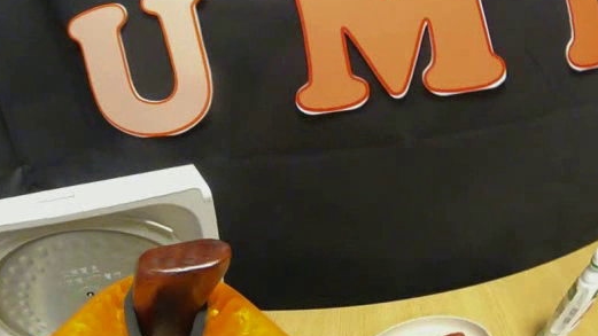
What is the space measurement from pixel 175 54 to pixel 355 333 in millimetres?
612

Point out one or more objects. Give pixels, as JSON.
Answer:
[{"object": "small white bottle", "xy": [574, 299]}]

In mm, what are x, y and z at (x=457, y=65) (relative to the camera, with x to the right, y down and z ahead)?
(258, -157, 516)

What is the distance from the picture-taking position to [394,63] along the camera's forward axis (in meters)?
0.53

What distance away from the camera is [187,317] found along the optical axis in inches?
4.56

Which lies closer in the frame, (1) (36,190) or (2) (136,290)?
(2) (136,290)

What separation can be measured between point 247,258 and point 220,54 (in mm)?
426

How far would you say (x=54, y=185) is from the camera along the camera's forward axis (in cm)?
66.8

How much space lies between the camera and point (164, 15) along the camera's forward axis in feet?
1.74

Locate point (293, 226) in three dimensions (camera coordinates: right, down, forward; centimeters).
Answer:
(-0.5, 11.6, 64.8)

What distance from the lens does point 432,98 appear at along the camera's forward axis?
540mm

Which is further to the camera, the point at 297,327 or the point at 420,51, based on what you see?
the point at 297,327

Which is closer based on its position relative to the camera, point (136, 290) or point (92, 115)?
point (136, 290)

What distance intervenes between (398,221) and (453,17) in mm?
375

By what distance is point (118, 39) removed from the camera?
0.55 m

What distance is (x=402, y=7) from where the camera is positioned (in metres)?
0.49

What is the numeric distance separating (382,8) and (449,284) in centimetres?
57.2

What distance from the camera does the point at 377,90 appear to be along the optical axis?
0.55 metres
